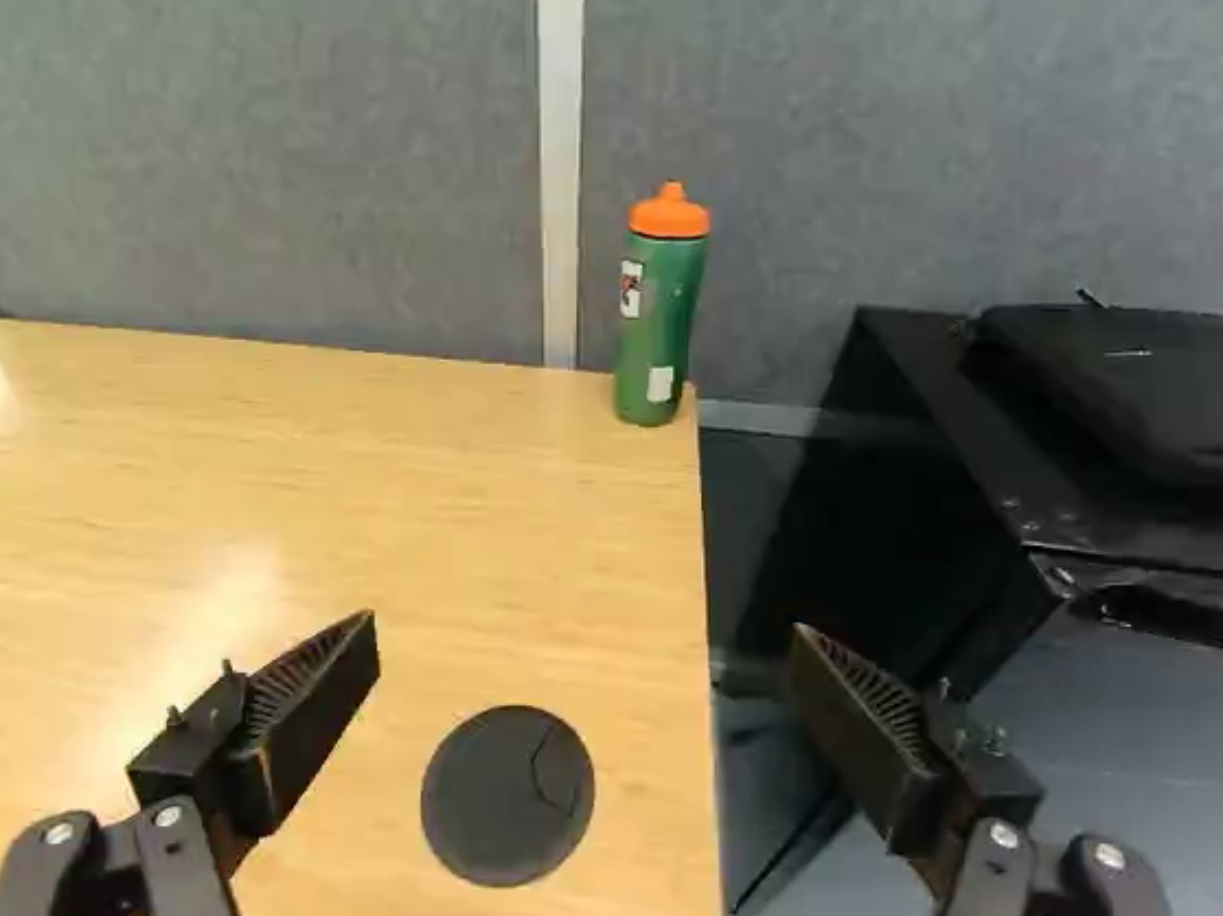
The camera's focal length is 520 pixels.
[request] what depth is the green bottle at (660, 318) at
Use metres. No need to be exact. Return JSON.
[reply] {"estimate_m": 0.49}
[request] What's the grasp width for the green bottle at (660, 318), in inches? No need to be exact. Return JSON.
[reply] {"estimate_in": 3}
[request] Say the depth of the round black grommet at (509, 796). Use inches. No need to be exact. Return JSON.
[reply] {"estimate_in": 11}
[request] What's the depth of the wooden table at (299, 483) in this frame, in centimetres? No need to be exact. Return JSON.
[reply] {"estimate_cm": 48}
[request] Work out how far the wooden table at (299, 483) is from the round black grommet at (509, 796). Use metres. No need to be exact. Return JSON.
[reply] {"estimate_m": 0.35}
